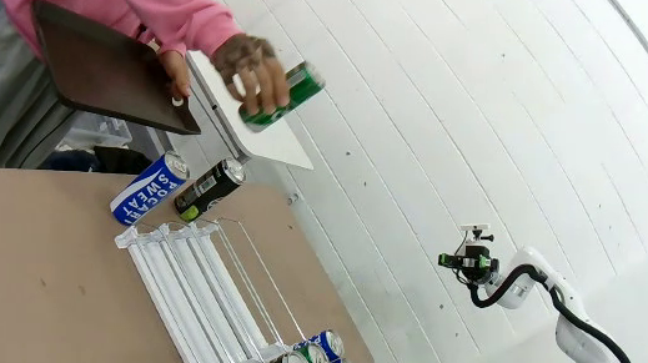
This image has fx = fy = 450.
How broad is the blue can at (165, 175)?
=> I'd put it at 4.9 centimeters.
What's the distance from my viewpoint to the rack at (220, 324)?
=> That's 72.9 centimeters.
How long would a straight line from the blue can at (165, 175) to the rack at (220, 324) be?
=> ~26.2 centimeters
